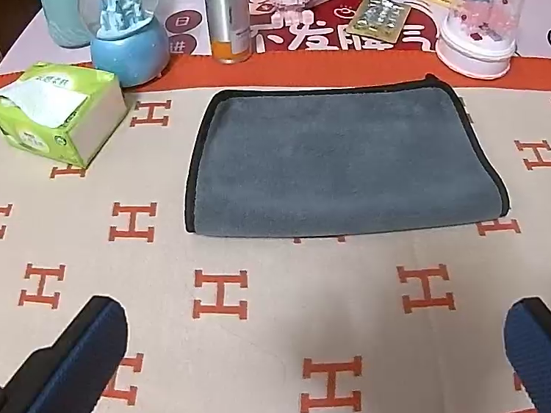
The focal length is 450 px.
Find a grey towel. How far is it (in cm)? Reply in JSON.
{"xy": [343, 159], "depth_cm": 44.2}
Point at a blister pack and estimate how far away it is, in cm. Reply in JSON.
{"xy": [379, 16], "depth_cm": 62.9}
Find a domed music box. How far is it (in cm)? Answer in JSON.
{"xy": [483, 6], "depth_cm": 49.1}
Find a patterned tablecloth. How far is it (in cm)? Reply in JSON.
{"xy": [239, 285], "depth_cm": 36.9}
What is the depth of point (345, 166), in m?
0.44
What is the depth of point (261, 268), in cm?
38.0
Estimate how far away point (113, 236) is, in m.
0.40
